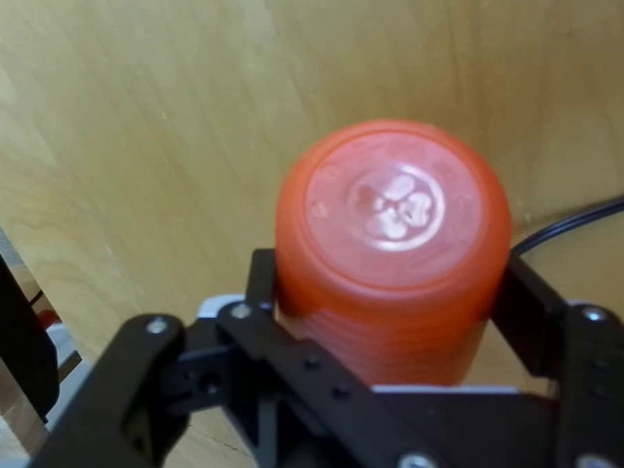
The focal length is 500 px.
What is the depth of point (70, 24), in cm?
22.5
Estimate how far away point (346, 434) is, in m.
0.074
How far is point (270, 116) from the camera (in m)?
0.220
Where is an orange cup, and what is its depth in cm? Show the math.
Location: (394, 220)
Opposite edges: (275, 252), (507, 252)
Size in the image = 507 - 275 = 232 px
Real size ~ 6.5 cm
Distance from the camera = focal length * real size / size in the image = 500 * 6.5 / 232 = 14.0 cm
